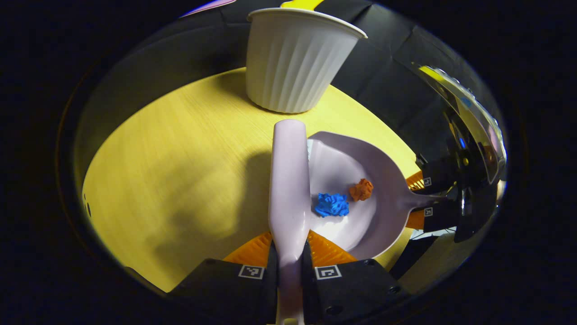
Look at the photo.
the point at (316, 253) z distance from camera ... 91 millimetres
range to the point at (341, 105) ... 380 millimetres
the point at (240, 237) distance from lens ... 187 millimetres
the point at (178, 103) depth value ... 258 millimetres
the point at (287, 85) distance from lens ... 223 millimetres
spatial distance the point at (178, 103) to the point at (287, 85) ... 281 millimetres
